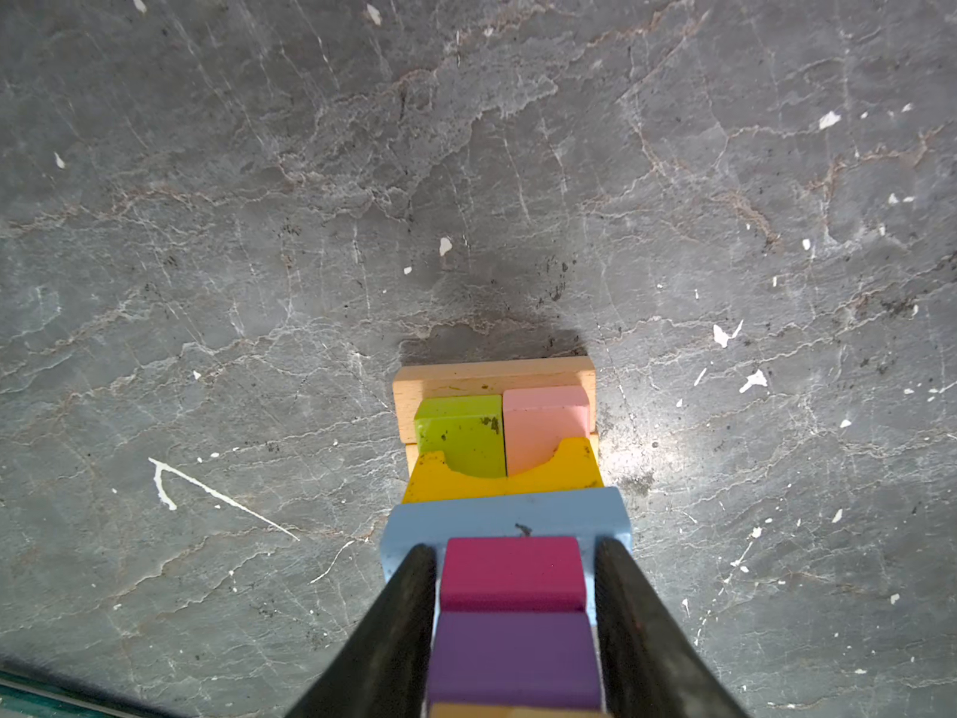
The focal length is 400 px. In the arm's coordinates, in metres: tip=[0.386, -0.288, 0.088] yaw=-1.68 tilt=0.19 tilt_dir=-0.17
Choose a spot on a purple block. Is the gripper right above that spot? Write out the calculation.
Purple block: pixel (505, 659)
Going straight down, the gripper lands at: (511, 572)
Gap right in the image ≈ -0.002 m
Gap up in the image ≈ 0.005 m (as if seen from straight overhead; perspective puts the point's pixel below the landing spot)
Image right, in the arm's axes = (cos(yaw), sin(yaw)) = (cos(-1.68), sin(-1.68)) = (-0.109, -0.994)
Image up, in the arm's axes = (-sin(yaw), cos(yaw)) = (0.994, -0.109)
Move = gap right × image right + gap up × image up = -0.002 × (-0.109, -0.994) + 0.005 × (0.994, -0.109) = (0.005, 0.001) m
Goal = tip + move = (0.386, -0.288) + (0.005, 0.001) = (0.391, -0.287) m
Length of the move = √(0.005² + 0.001²) = 0.005 m
Lined up (within 0.02 m)? 0.005 < 0.02, so yes
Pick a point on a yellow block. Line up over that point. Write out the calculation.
Yellow block: pixel (569, 472)
Going straight down, the gripper lands at: (511, 572)
Gap right in the image ≈ 0.017 m
Gap up in the image ≈ 0.007 m
Image right, in the arm's axes = (cos(yaw), sin(yaw)) = (cos(-1.68), sin(-1.68)) = (-0.109, -0.994)
Image up, in the arm's axes = (-sin(yaw), cos(yaw)) = (0.994, -0.109)
Move = gap right × image right + gap up × image up = 0.017 × (-0.109, -0.994) + 0.007 × (0.994, -0.109) = (0.005, -0.018) m
Goal = tip + move = (0.386, -0.288) + (0.005, -0.018) = (0.391, -0.306) m
Length of the move = √(0.005² + (-0.018)²) = 0.019 m
Lined up before moving (within 0.02 m)? 0.019 < 0.02, so yes
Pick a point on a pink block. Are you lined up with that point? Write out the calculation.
Pink block: pixel (544, 414)
Going straight down, the gripper lands at: (511, 572)
Gap right in the image ≈ 0.011 m
Gap up in the image ≈ 0.015 m
Image right, in the arm's axes = (cos(yaw), sin(yaw)) = (cos(-1.68), sin(-1.68)) = (-0.109, -0.994)
Image up, in the arm's axes = (-sin(yaw), cos(yaw)) = (0.994, -0.109)
Move = gap right × image right + gap up × image up = 0.011 × (-0.109, -0.994) + 0.015 × (0.994, -0.109) = (0.014, -0.013) m
Goal = tip + move = (0.386, -0.288) + (0.014, -0.013) = (0.400, -0.301) m
Length of the move = √(0.014² + (-0.013)²) = 0.019 m
Lined up (within 0.02 m)? 0.019 < 0.02, so yes
